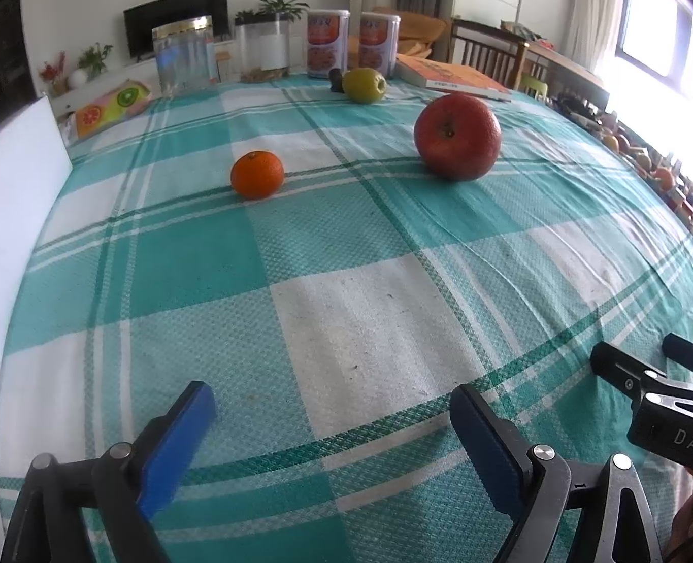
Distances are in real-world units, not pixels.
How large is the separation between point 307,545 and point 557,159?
0.44 m

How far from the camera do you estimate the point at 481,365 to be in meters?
0.12

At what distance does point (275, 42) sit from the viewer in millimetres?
359

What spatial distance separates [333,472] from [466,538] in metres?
0.06

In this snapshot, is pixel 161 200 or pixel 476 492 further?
pixel 161 200

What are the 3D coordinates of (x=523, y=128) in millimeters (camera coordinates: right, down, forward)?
(255, -222, 358)

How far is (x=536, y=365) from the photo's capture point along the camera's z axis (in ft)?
0.42

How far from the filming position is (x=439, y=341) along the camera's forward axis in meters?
0.13

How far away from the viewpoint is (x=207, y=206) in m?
0.18

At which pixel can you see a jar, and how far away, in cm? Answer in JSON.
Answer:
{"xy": [183, 57], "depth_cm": 31.7}

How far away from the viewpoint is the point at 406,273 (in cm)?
15.8

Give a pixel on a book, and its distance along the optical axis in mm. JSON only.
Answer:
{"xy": [450, 77], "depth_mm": 429}

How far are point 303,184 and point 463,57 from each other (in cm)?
239.4

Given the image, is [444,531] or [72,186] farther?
[72,186]

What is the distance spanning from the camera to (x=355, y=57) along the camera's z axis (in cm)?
44.9

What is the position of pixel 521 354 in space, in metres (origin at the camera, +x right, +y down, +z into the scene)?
(0.085, 0.034, 0.131)

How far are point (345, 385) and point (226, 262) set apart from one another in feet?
0.29

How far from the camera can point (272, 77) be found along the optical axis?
39.8 centimetres

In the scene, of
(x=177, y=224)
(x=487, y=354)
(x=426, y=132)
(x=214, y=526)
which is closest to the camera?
(x=214, y=526)

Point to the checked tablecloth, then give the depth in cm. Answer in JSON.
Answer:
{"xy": [359, 293], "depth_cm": 14.7}
